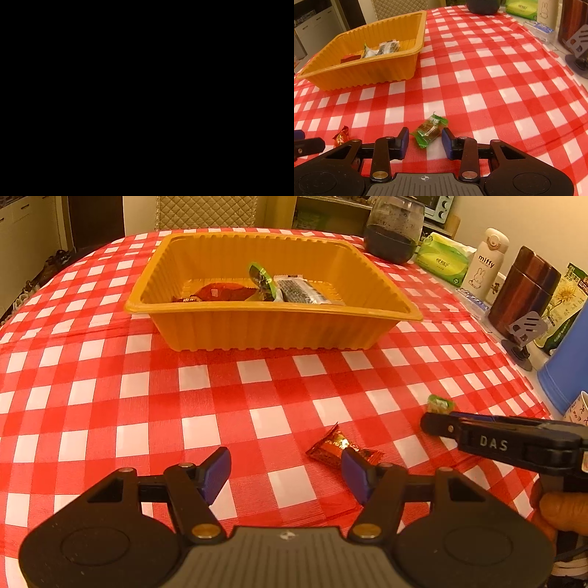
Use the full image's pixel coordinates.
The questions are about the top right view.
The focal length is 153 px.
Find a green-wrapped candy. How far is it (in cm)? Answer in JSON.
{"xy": [429, 130], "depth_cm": 15.5}
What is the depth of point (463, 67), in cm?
25.3
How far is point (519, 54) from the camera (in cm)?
25.2
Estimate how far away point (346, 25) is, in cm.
273.8
